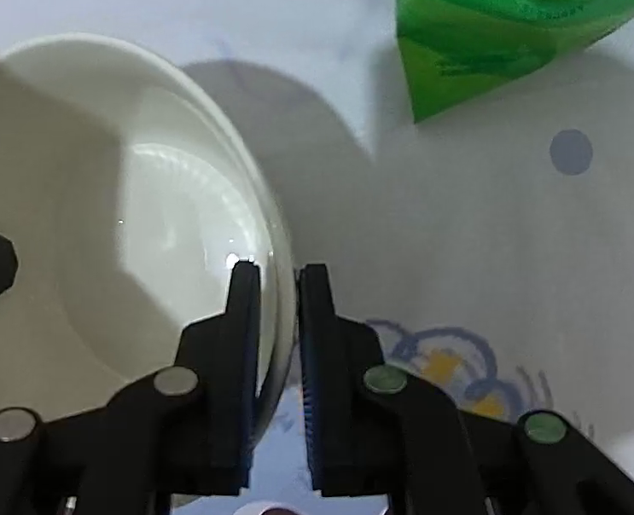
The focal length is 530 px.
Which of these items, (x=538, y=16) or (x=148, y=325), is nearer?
(x=538, y=16)

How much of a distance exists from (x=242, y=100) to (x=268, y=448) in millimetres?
123

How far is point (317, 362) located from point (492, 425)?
0.105 feet

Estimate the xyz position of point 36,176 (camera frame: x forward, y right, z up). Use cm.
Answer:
(14.5, -8.7, 2.2)

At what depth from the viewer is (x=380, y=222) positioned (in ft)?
0.54

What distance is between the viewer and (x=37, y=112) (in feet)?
0.41

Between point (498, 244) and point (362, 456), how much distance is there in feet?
0.34

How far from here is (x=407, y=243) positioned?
164mm

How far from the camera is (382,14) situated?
0.515ft

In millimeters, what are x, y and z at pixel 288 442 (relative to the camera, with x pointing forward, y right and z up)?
(179, -9, -66)

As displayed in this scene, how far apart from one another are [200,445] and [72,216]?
11.3 centimetres

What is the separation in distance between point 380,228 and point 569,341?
0.244 ft

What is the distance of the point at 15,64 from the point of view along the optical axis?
10.7 cm

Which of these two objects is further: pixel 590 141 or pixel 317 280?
pixel 590 141

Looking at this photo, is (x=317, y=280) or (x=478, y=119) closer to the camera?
(x=317, y=280)

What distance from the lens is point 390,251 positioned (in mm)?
165

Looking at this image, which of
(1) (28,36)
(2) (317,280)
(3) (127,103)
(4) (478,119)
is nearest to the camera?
(2) (317,280)

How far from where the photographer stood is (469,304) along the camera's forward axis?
0.16 metres

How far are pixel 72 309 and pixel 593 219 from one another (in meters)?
0.17

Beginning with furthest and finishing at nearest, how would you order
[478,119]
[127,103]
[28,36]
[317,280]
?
[28,36], [478,119], [127,103], [317,280]

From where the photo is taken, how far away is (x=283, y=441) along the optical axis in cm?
17.9

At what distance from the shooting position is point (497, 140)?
155mm

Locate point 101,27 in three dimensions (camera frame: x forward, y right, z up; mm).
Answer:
(176, -83, 86)
